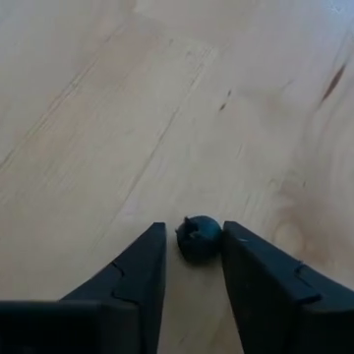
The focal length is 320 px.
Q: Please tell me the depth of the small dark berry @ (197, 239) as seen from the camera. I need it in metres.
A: 0.099
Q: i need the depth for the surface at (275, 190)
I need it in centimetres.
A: 11.8
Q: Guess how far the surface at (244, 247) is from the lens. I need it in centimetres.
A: 8.2
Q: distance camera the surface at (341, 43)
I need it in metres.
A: 0.150
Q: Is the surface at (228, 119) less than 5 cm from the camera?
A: no
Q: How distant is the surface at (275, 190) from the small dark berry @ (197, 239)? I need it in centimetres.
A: 3.8
